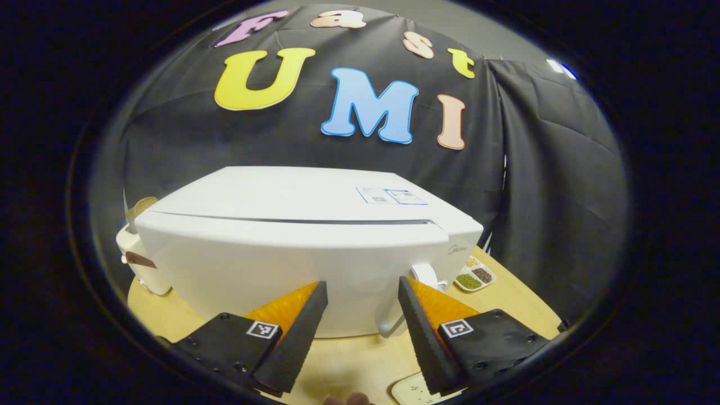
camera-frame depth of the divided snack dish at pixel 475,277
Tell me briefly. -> It's 415 mm away.
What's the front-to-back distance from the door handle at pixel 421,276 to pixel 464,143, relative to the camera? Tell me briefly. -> That's about 590 mm.
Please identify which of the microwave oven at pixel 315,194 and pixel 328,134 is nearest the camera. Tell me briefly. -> The microwave oven at pixel 315,194.
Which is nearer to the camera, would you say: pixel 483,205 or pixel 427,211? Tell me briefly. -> Pixel 427,211 is closer to the camera.
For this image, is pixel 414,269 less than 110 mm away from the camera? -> No
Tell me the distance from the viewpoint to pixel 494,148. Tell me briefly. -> About 750 mm.
